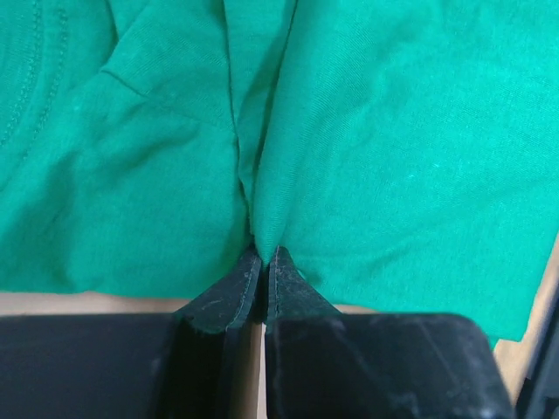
Prompt: closest to cam between the surface at 479,192 and the surface at 104,45?
Response: Pretty sure it's the surface at 104,45.

Prompt: closest to cam between the surface at 414,365 and the surface at 484,187?
Response: Pretty sure it's the surface at 414,365.

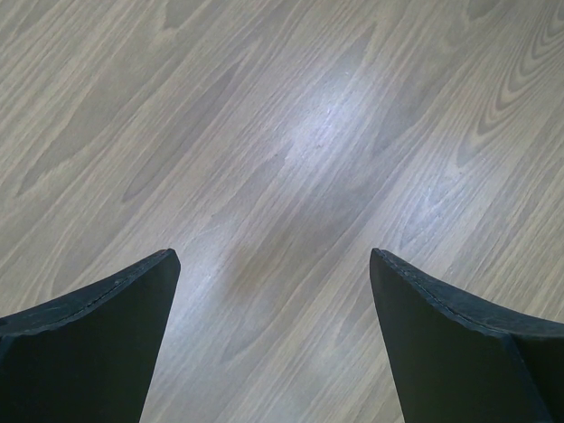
Prompt: closest to cam between the surface at 143,351 and the surface at 237,378?
Response: Pretty sure it's the surface at 143,351.

Prompt: closest to cam between the surface at 23,348 and the surface at 466,226?
Response: Pretty sure it's the surface at 23,348.

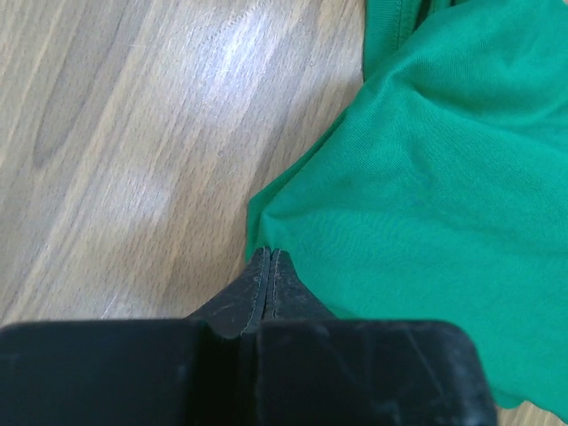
Prompt: closest to cam between the surface at 98,35 and the surface at 339,35?
Response: Pretty sure it's the surface at 98,35.

Prompt: closest to cam between the surface at 55,329 and the surface at 181,305?
Response: Pretty sure it's the surface at 55,329.

